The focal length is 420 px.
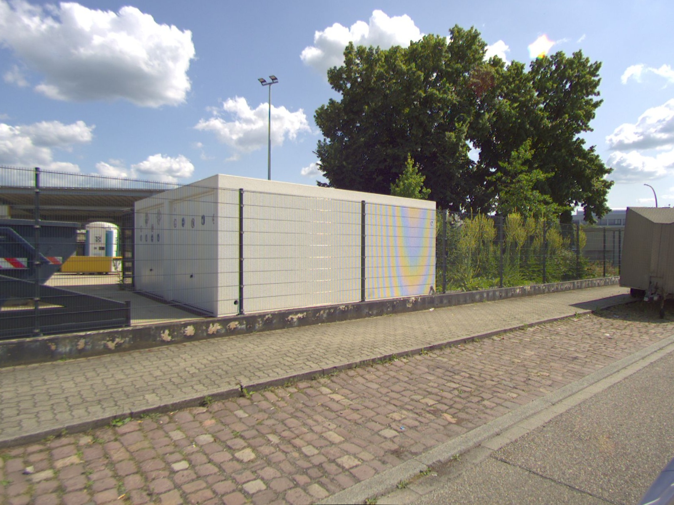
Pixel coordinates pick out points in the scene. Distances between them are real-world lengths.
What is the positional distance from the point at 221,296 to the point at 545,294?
9.31 m

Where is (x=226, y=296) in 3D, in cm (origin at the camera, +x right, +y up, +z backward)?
(-192, -74, -741)

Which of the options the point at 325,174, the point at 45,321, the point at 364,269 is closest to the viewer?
the point at 45,321

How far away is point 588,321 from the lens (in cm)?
865

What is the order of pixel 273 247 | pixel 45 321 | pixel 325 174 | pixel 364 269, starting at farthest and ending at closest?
pixel 325 174 → pixel 364 269 → pixel 273 247 → pixel 45 321

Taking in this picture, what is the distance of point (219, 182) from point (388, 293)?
463 centimetres

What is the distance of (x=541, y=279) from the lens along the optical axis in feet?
47.8

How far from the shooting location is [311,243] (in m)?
8.52

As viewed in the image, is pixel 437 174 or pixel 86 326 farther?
pixel 437 174

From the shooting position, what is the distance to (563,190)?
21.6 m

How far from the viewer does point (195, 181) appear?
817 centimetres

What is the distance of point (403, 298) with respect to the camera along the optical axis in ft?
28.1

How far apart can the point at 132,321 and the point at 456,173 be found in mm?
16725

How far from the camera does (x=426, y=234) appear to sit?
1075cm

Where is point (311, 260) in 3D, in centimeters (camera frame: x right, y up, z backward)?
(-51, -15, -853)

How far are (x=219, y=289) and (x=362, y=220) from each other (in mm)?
3569

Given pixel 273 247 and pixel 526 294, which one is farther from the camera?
pixel 526 294

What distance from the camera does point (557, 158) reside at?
21.9 metres

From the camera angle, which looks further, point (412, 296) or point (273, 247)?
point (412, 296)

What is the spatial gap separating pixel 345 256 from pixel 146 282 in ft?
19.0

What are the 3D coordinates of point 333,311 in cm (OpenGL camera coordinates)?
(-6, -101, -745)

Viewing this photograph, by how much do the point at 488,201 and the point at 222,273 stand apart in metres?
19.3

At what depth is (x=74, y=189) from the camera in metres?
21.1
